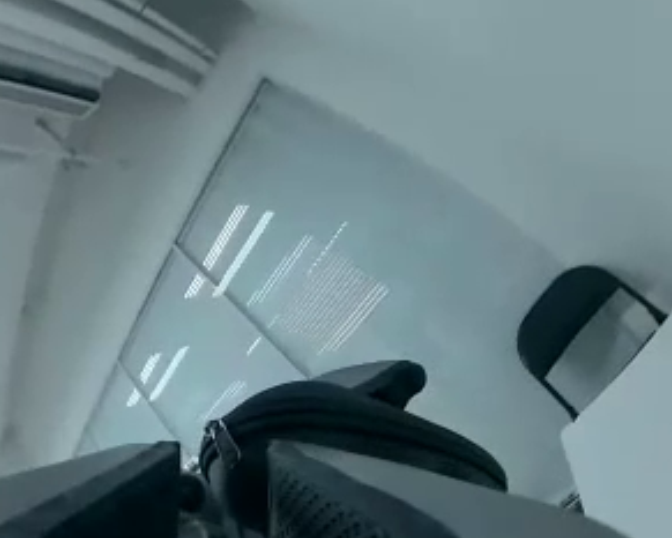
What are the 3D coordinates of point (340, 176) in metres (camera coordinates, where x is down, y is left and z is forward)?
(-0.429, -0.031, 1.638)

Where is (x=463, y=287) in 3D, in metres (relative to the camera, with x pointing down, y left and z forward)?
(0.075, -0.533, 1.506)

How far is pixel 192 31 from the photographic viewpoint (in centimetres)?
180.0

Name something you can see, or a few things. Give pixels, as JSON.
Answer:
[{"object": "case", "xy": [359, 421]}]

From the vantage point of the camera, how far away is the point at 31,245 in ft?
6.808

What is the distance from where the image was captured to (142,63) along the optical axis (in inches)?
56.08

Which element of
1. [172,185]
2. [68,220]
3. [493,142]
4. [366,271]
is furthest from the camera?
[68,220]

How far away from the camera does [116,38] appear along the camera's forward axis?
1267 mm

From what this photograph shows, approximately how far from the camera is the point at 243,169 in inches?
70.75

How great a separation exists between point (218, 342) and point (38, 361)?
2568mm

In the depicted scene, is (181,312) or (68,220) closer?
(181,312)

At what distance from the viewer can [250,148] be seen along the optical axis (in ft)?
5.816

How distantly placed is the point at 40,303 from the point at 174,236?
203.2 cm

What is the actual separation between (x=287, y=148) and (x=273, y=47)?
575mm

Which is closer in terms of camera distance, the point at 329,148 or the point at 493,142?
the point at 493,142

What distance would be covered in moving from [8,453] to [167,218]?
4670mm

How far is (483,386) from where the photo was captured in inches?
59.01

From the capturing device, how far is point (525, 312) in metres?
1.429
